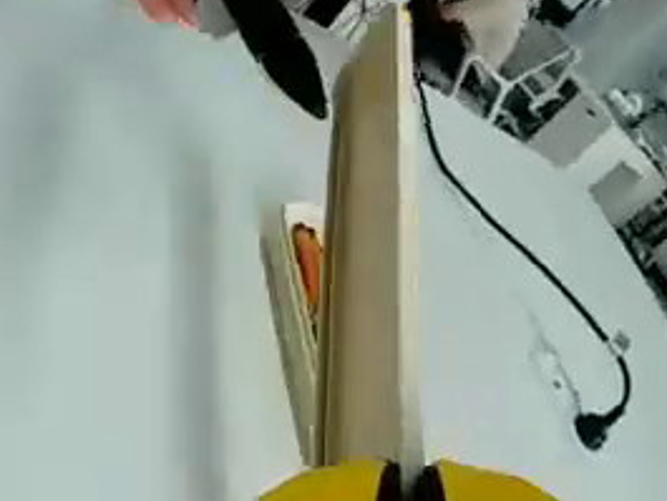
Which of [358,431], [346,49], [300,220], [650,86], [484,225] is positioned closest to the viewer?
[358,431]

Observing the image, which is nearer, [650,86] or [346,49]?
[346,49]

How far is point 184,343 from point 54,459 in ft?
0.288

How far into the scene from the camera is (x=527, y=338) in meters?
0.455

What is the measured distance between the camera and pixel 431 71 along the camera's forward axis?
222.1cm

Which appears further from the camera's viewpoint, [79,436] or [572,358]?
[572,358]

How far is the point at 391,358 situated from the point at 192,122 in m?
0.268

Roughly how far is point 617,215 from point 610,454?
3.623 m

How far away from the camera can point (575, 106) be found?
306.9cm

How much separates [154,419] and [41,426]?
5.0 centimetres

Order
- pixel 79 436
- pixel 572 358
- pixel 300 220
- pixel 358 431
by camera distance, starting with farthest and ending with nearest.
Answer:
pixel 572 358, pixel 300 220, pixel 79 436, pixel 358 431

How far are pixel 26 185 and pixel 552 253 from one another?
600mm

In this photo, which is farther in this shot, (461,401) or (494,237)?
(494,237)

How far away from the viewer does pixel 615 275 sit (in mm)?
784

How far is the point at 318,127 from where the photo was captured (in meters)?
0.457

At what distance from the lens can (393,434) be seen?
0.124m

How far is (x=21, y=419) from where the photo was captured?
0.557 ft

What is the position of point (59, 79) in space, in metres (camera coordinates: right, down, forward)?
(-0.174, -0.102, 0.287)

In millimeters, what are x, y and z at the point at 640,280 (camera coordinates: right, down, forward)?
(574, 63, 881)

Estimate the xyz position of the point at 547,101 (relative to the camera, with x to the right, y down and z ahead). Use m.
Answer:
(1.452, -1.023, 3.334)

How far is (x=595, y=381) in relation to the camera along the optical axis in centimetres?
48.7

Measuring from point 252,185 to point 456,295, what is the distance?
0.619 ft

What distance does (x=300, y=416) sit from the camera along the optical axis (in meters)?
0.255
